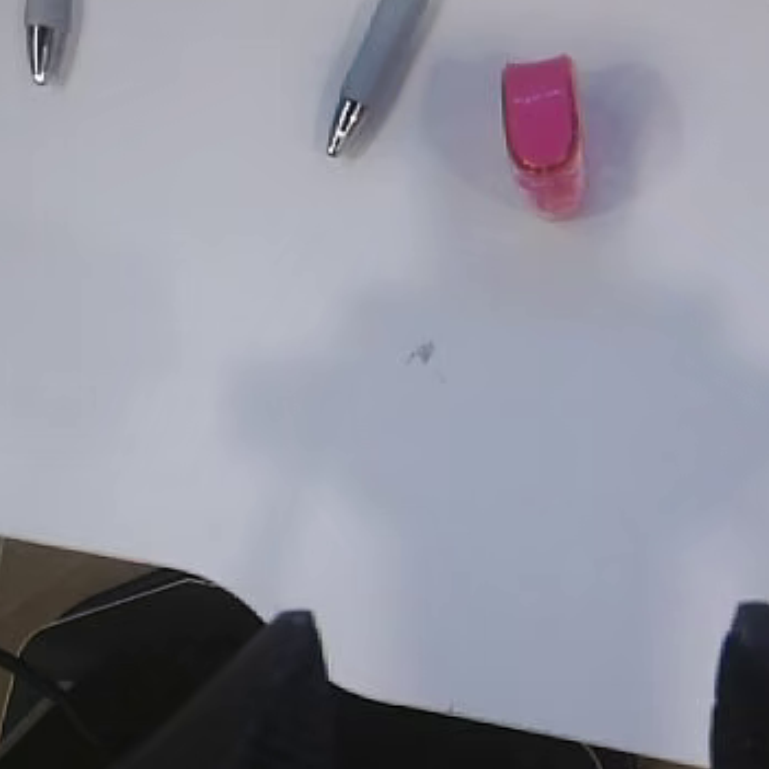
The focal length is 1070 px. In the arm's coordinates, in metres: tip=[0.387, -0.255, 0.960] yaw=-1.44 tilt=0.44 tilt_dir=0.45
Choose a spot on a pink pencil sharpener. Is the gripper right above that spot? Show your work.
Pink pencil sharpener: pixel (542, 90)
Spot straight below the gripper: (595, 496)
Offset right in the picture ~ -0.012 m
Offset up in the picture ~ 0.106 m
Picture right, in the arm's axes = (cos(yaw), sin(yaw)) = (cos(-1.44), sin(-1.44)) = (0.130, -0.991)
Picture up, in the arm's axes = (-sin(yaw), cos(yaw)) = (0.991, 0.130)
Move = offset right * picture right + offset up * picture up = -0.012 * (0.130, -0.991) + 0.106 * (0.991, 0.130) = (0.103, 0.026) m
Target = tip + move = (0.387, -0.255) + (0.103, 0.026) = (0.490, -0.229) m
Length of the move = sqrt(0.103**2 + 0.026**2) = 0.106 m
Lined up (within 0.02 m)? 0.106 >= 0.02, so no
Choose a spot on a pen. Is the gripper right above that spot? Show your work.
Pen: pixel (399, 9)
Spot straight below the gripper: (595, 496)
Offset right in the picture ~ -0.056 m
Offset up in the picture ~ 0.137 m
Picture right, in the arm's axes = (cos(yaw), sin(yaw)) = (cos(-1.44), sin(-1.44)) = (0.130, -0.991)
Picture up, in the arm's axes = (-sin(yaw), cos(yaw)) = (0.991, 0.130)
Move = offset right * picture right + offset up * picture up = -0.056 * (0.130, -0.991) + 0.137 * (0.991, 0.130) = (0.128, 0.073) m
Target = tip + move = (0.387, -0.255) + (0.128, 0.073) = (0.515, -0.182) m
Length of the move = sqrt(0.128**2 + 0.073**2) = 0.147 m
Lined up (within 0.02 m)? 0.147 >= 0.02, so no
